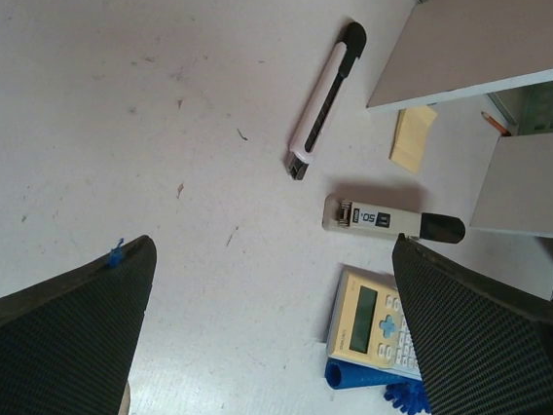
Would you say the spot at pixel [336, 80] is behind the spot at pixel [416, 146], depth-wise, from the camera's view? Yes or no?
No

Need depth of the spot at pixel [397, 1] from the camera.
40.7 cm

The spot at pixel [37, 370] and the spot at pixel [327, 411]: how much farther off is the second one?
29.6 cm

